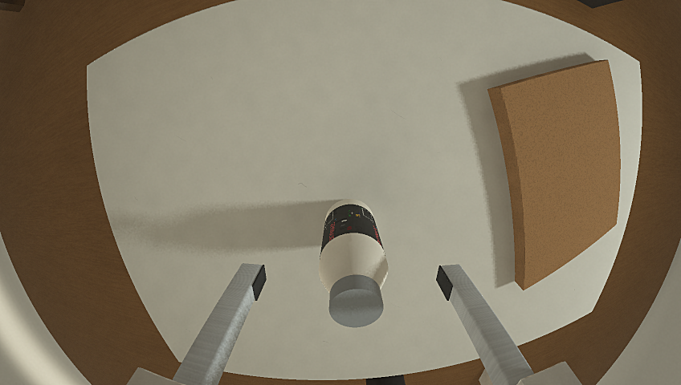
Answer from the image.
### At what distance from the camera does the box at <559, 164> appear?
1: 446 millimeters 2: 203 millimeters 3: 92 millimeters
2

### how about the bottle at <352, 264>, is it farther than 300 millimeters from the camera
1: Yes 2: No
2

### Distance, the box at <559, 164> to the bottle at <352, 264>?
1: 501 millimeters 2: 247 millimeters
2

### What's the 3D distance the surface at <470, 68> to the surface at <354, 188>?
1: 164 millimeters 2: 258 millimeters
1

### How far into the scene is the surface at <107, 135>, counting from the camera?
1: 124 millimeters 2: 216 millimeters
2

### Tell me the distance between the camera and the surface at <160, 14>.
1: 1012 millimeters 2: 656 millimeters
2

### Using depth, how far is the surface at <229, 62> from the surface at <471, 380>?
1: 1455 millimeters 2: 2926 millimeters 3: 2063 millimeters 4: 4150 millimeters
3

